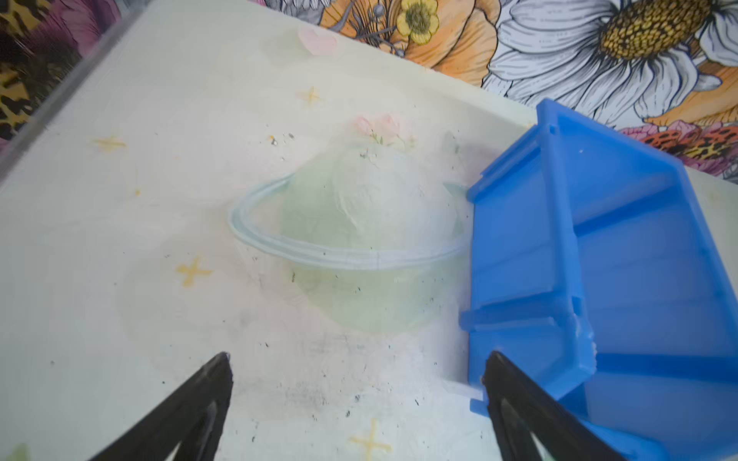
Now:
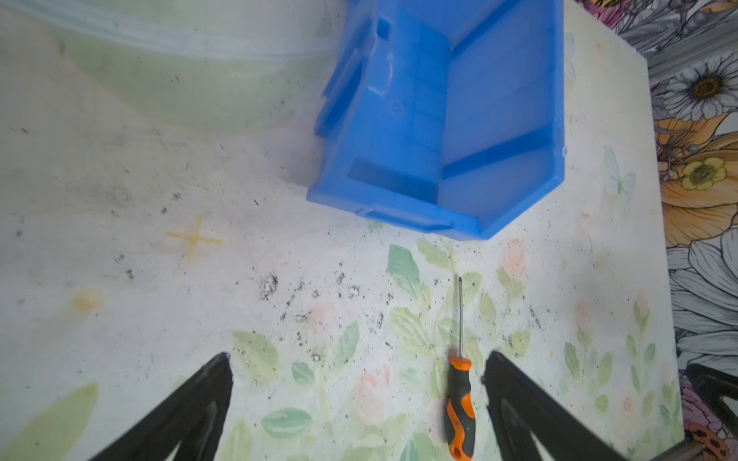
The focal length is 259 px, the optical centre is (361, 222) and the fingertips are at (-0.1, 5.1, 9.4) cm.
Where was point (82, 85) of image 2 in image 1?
[302, 302]
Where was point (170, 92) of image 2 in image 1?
[355, 301]
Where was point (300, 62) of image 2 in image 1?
[442, 261]
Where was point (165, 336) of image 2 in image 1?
out of view
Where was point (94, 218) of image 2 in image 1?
[300, 423]
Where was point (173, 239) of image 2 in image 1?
[354, 445]
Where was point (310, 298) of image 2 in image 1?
out of view
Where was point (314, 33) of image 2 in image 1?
[450, 235]
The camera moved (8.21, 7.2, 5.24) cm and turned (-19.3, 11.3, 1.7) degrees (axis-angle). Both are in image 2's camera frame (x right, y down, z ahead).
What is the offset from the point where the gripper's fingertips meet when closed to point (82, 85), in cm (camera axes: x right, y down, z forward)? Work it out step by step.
In image 1: (302, 302)
Lens distortion: small
Corrected for the turn = (302, 302) rotated by (19.3, -11.3, -1.7) degrees = (250, 217)
Disparity in x = 250 - 82 = 168 px
Pixels from centre = 250 - 361 = -111 px
Depth = (focal length · move right - pixels from centre · move ahead) / disparity = (259 · 8.21 - (-111) · 5.24) / 168 = (2126.39 - (-581.64)) / 168 = 2708.03 / 168 = 16.1 cm
Right of the camera ≈ -17.3 cm
Down from the camera ≈ -8.0 cm
From the fingertips = (right, down, depth) - fingertips = (-17.3, -8.0, 16.1) - (-0.1, 5.1, 9.4) = (-17.2, -13.1, 6.7) cm
Between the fingers? no
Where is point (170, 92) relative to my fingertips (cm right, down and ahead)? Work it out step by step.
In image 1: (355, 301)
Lens distortion: small
Corrected for the turn = (355, 301) rotated by (19.3, -11.3, -1.7) degrees = (305, 213)
Disparity in x = 305 - 170 = 135 px
Pixels from centre = 305 - 361 = -56 px
Depth = (focal length · move right - pixels from centre · move ahead) / disparity = (259 · 8.21 - (-56) · 5.24) / 135 = (2126.39 - (-293.44)) / 135 = 2419.83 / 135 = 17.9 cm
Right of the camera ≈ -13.1 cm
Down from the camera ≈ -8.5 cm
From the fingertips = (right, down, depth) - fingertips = (-13.1, -8.5, 17.9) - (-0.1, 5.1, 9.4) = (-13.0, -13.6, 8.5) cm
Between the fingers? no
